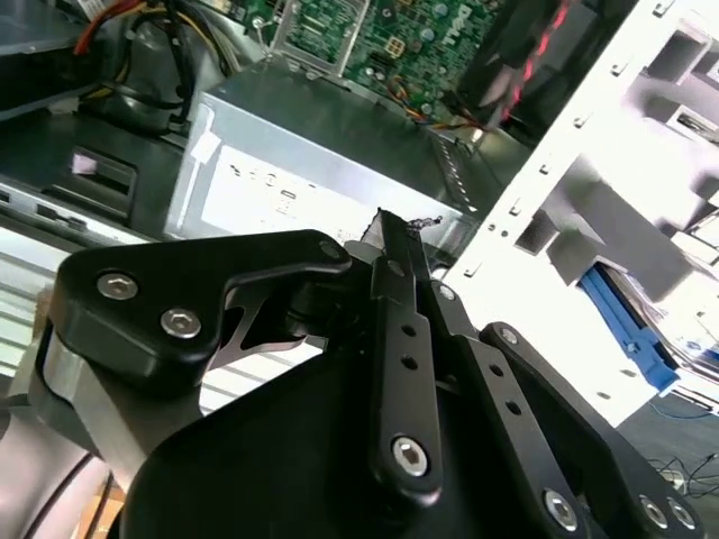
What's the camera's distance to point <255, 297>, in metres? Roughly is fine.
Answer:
0.10
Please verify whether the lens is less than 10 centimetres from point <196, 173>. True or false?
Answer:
False
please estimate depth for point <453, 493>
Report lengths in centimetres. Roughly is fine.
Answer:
7
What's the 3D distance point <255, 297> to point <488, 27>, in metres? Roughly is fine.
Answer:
0.28
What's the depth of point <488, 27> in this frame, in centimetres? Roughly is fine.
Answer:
30
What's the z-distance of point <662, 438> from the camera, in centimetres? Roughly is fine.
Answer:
174
